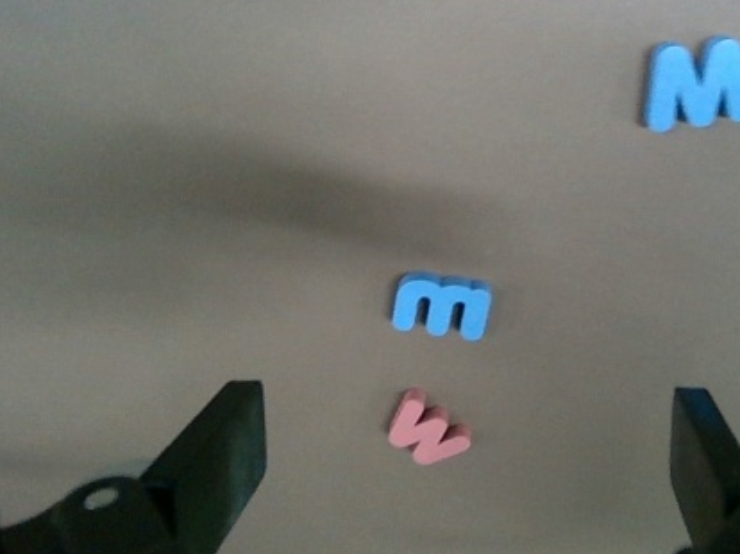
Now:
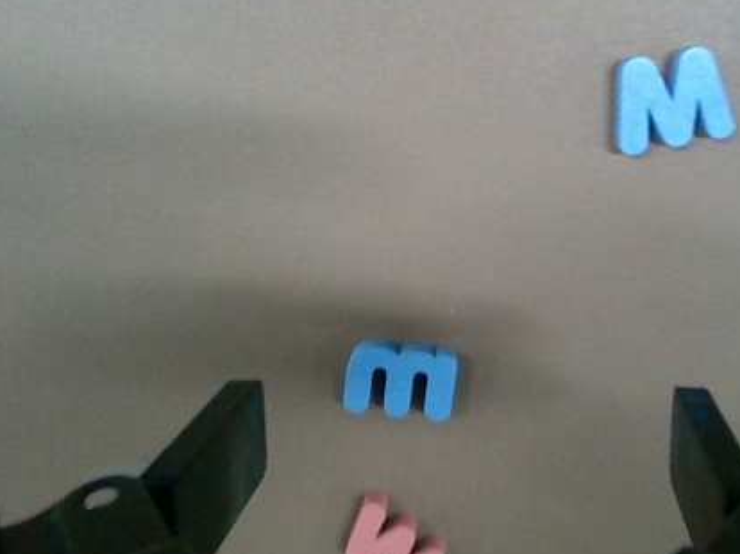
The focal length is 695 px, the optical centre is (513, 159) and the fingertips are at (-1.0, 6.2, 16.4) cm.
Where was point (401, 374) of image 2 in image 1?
[442, 302]
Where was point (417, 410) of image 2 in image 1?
[455, 330]
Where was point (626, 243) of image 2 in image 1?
[647, 206]
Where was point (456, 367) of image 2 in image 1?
[490, 299]
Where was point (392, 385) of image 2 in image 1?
[434, 310]
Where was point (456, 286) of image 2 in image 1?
[494, 231]
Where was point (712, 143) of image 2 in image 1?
[733, 125]
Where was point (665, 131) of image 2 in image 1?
[691, 112]
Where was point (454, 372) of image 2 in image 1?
[488, 303]
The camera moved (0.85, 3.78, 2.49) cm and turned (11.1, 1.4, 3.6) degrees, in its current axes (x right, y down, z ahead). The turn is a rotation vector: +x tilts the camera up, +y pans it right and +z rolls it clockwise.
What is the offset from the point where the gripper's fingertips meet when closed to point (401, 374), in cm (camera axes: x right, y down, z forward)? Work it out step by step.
In image 1: (442, 302)
Lens distortion: small
With the camera's turn undone = (442, 302) rotated by (-11.1, -1.4, -3.6) degrees = (434, 456)
Parallax in y = 456 - 374 = 82 px
Pixels from centre = 456 - 159 = 297 px
Depth = (focal length · move down - pixels from centre · move ahead) / parallax = (695 · 3.78 - 297 · 2.49) / 82 = (2627.1 - 739.53) / 82 = 1887.57 / 82 = 23.0 cm
Right of the camera = (x - centre x) · depth / focal length = (401 - 513) · 23.0 / 695 = -3.7 cm
Down from the camera = (y - centre y) · depth / focal length = (374 - 159) · 23.0 / 695 = 7.1 cm
Offset = (right, down, depth) - fingertips = (-3.7, 7.1, 23.0) - (-1.0, 6.2, 16.4) = (-2.7, 0.9, 6.6) cm
Between the fingers? no
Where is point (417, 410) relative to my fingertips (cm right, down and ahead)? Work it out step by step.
In image 1: (455, 330)
Lens distortion: small
With the camera's turn undone = (455, 330) rotated by (-11.1, -1.4, -3.6) degrees = (449, 487)
Parallax in y = 487 - 410 = 77 px
Pixels from centre = 487 - 159 = 328 px
Depth = (focal length · move down - pixels from centre · move ahead) / parallax = (695 · 3.78 - 328 · 2.49) / 77 = (2627.1 - 816.72) / 77 = 1810.38 / 77 = 23.5 cm
Right of the camera = (x - centre x) · depth / focal length = (417 - 513) · 23.5 / 695 = -3.2 cm
Down from the camera = (y - centre y) · depth / focal length = (410 - 159) · 23.5 / 695 = 8.5 cm
Offset = (right, down, depth) - fingertips = (-3.2, 8.5, 23.5) - (-1.0, 6.2, 16.4) = (-2.2, 2.3, 7.1) cm
Between the fingers? no
